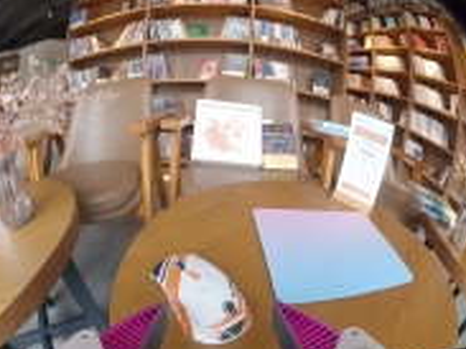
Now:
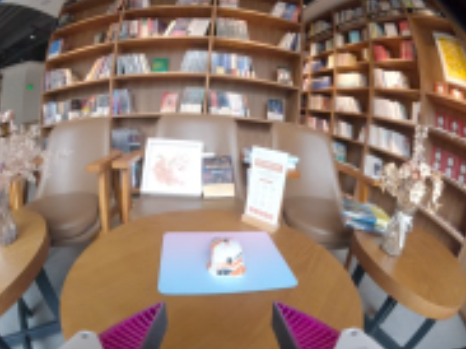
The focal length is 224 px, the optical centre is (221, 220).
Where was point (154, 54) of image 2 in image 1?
[190, 21]
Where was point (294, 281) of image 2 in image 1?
[409, 275]
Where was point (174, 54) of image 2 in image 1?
[212, 21]
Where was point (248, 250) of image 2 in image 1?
[353, 235]
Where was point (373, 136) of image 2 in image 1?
[413, 121]
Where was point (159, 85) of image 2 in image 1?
[196, 51]
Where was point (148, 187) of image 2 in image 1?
[200, 154]
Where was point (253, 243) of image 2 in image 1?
[355, 226]
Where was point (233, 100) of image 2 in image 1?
[278, 70]
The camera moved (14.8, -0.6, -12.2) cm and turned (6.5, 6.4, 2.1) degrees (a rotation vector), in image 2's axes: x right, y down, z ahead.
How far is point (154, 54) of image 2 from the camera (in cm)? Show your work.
In image 1: (190, 21)
Lens distortion: too large to triangulate
Estimated depth ≈ 161.4 cm
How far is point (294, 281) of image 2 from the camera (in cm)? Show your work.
In image 1: (409, 275)
Lens distortion: too large to triangulate
Estimated depth ≈ 40.9 cm
